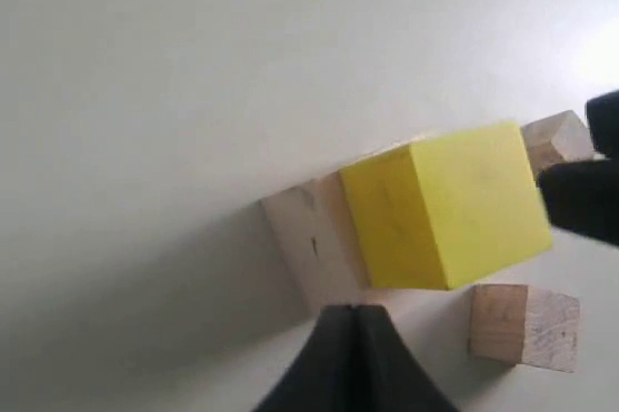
In this gripper camera view, is the small cube at 525,324 too wide to fit between fingers that open to 9 centimetres? Yes or no?
no
With respect to the small cube at 525,324, what is the relative position of the yellow cube at 448,211 along the camera's left/right, up/down and forward/back axes?
left: 7.0 centimetres, up: 7.4 centimetres, back: 13.0 centimetres
